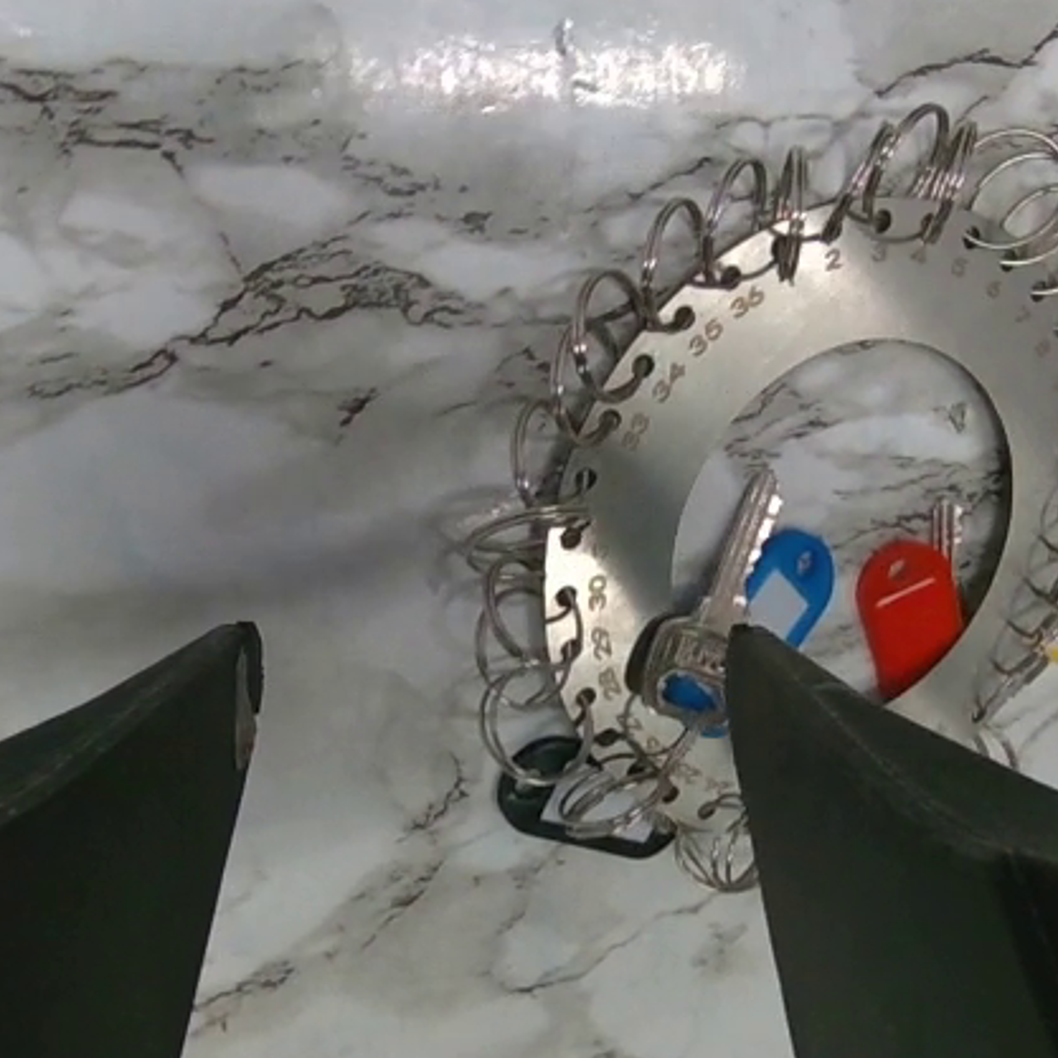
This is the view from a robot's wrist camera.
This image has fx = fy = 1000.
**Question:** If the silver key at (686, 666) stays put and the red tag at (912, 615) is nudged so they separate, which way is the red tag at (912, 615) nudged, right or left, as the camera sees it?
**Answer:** right

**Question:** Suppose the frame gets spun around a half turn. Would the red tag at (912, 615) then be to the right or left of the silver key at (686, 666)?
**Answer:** left

